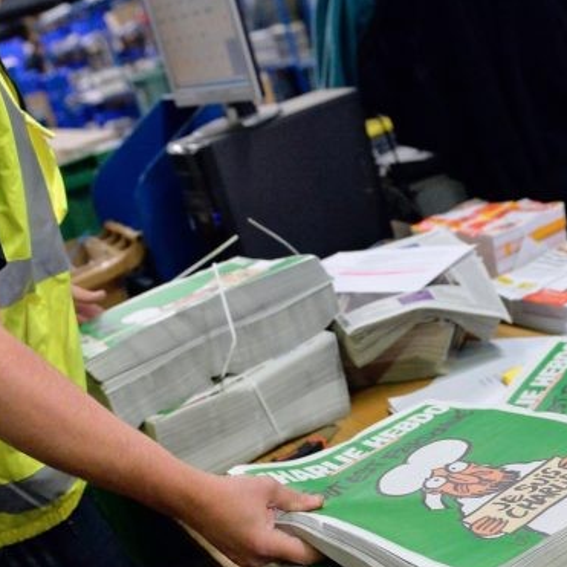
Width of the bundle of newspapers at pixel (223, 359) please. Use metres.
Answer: That'd be about 0.290 m.
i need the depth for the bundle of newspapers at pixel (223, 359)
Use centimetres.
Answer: Roughly 153.9 cm.
